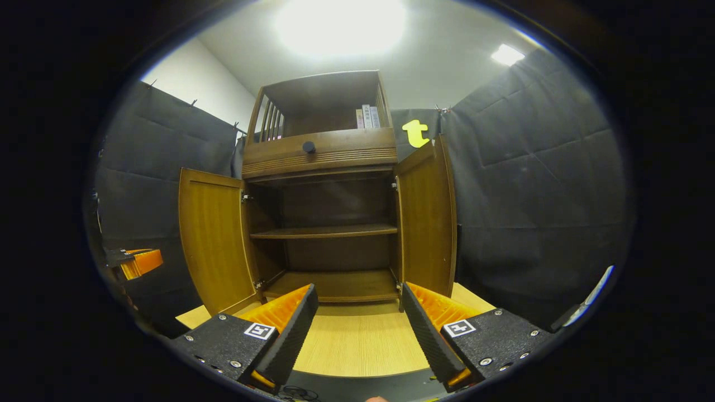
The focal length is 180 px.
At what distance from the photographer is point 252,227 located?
58.8 cm

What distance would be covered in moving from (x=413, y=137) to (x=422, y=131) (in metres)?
0.097

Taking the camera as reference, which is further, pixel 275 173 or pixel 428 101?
pixel 428 101

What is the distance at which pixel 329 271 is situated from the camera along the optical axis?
35.95 inches

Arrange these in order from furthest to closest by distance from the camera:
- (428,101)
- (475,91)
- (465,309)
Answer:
(428,101)
(475,91)
(465,309)

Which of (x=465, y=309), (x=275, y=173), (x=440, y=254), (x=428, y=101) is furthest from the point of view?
(x=428, y=101)

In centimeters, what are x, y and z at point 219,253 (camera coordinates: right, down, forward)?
(-41.9, 16.4, 40.3)

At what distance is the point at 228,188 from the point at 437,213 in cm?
60.0

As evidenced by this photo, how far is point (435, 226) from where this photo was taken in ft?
1.082

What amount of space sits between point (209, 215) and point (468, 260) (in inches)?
47.58

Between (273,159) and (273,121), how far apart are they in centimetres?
36.3

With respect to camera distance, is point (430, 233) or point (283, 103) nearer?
point (430, 233)

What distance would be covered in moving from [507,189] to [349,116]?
88.5 centimetres

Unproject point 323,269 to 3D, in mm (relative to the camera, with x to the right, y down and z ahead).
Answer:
(-199, 411, 932)

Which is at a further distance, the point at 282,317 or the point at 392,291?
the point at 392,291

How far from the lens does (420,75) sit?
121.8 cm

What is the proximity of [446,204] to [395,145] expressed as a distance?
34.1cm

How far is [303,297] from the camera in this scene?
118 mm

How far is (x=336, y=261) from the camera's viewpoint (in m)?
0.934

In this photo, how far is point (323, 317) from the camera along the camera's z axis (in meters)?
0.569

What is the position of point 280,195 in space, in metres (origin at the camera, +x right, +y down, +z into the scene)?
(-0.415, -0.058, 0.889)

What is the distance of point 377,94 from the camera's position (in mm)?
693

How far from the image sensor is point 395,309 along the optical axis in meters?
0.617
